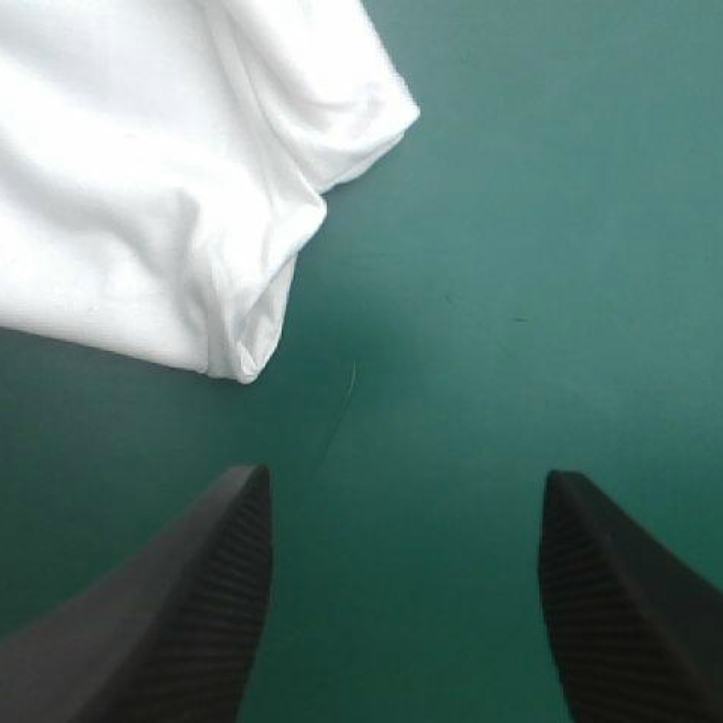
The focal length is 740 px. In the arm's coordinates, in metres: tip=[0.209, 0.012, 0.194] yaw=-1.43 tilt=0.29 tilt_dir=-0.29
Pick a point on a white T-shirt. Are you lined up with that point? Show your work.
White T-shirt: pixel (131, 158)
Where the gripper would land: (356, 392)
Error right in the image ≈ -0.066 m
Error up in the image ≈ 0.069 m
Image right, in the arm's axes = (cos(yaw), sin(yaw)) = (cos(-1.43), sin(-1.43)) = (0.140, -0.990)
Image up, in the arm's axes = (-sin(yaw), cos(yaw)) = (0.990, 0.140)
Move = error right × image right + error up × image up = -0.066 × (0.140, -0.990) + 0.069 × (0.990, 0.140) = (0.059, 0.075) m
Target = tip + move = (0.209, 0.012) + (0.059, 0.075) = (0.268, 0.087) m
Distance to move = √(0.059² + 0.075²) = 0.095 m
Lined up (within 0.02 m)? 0.095 ≥ 0.02, so no
